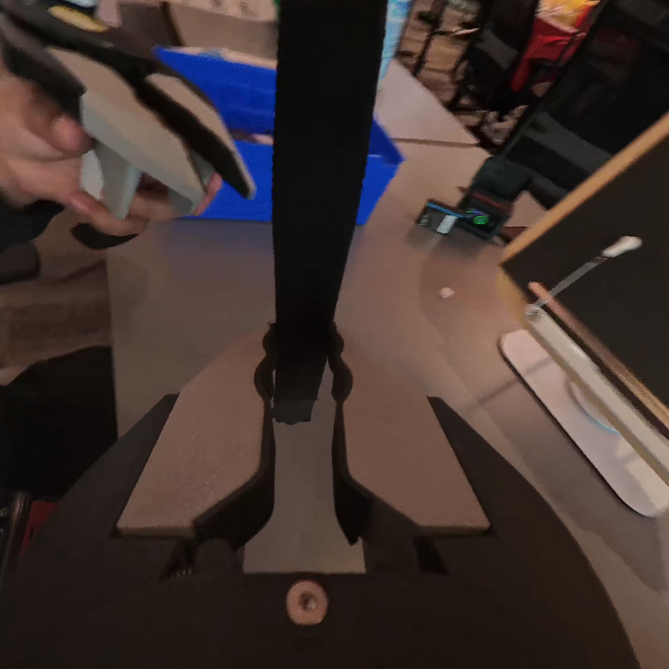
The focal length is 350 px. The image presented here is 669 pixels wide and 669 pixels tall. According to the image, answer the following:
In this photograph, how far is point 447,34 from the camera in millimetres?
5304

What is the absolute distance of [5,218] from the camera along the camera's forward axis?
9.79 inches

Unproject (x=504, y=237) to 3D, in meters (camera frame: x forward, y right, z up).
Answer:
(0.625, 0.277, 0.156)

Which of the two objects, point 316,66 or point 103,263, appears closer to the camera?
point 316,66

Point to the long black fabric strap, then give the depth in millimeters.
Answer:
(323, 175), 89 millimeters

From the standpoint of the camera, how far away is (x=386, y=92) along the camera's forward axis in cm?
89.4

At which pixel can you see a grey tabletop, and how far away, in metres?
[202, 266], 0.392 metres

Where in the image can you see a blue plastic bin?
[230, 121]

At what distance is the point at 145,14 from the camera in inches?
31.31

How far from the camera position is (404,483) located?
71 mm

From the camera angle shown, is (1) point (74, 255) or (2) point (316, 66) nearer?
(2) point (316, 66)

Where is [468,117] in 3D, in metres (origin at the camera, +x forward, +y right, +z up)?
(3.363, 1.151, 1.876)

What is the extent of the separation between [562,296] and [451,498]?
0.34 m

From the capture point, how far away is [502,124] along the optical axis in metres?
2.90

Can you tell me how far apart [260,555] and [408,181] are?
620 millimetres

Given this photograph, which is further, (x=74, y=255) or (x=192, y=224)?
(x=74, y=255)

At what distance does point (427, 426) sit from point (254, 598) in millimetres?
53

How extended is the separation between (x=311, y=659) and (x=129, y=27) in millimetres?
1039

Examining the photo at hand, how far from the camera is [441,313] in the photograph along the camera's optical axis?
1.509 feet

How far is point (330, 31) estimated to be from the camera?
7.2cm
